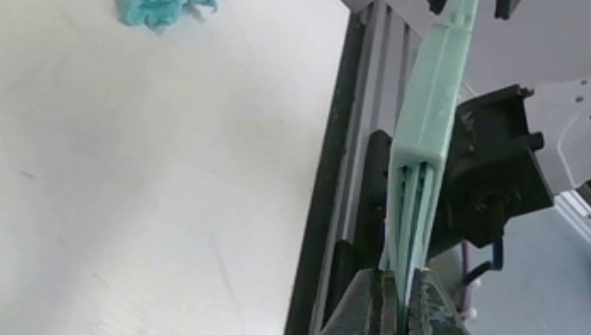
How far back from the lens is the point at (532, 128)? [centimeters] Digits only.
47.5
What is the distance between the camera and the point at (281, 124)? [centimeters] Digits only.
54.9
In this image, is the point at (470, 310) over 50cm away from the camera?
yes
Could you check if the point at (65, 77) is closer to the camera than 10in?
no
